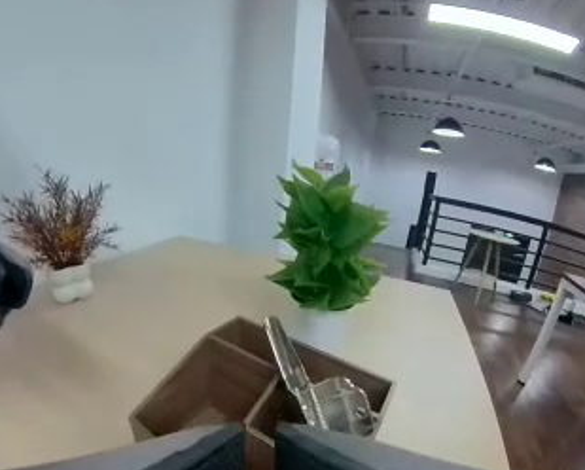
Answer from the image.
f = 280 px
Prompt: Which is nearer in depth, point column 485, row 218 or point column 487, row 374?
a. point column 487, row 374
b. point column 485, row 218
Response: a

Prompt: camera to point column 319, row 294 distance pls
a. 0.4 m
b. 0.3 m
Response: a

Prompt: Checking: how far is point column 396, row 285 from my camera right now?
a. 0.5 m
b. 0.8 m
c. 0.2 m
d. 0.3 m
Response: b

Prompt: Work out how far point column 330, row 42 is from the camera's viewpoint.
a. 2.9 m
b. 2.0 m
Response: a

